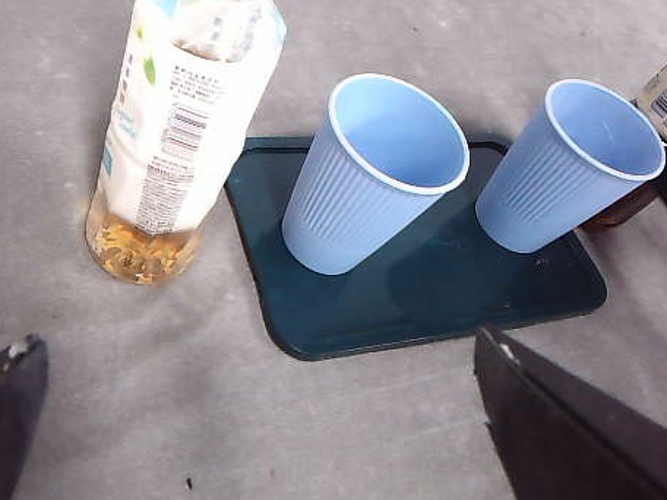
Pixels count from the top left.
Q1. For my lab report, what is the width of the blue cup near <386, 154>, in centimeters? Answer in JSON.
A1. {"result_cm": 7.1}

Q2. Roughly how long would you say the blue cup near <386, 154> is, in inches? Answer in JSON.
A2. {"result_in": 4.7}

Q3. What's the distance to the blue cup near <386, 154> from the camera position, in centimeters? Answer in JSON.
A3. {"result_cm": 40.7}

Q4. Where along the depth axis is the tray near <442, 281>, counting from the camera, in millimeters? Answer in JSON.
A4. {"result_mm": 442}

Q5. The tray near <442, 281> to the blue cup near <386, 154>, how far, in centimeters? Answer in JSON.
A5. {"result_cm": 10.0}

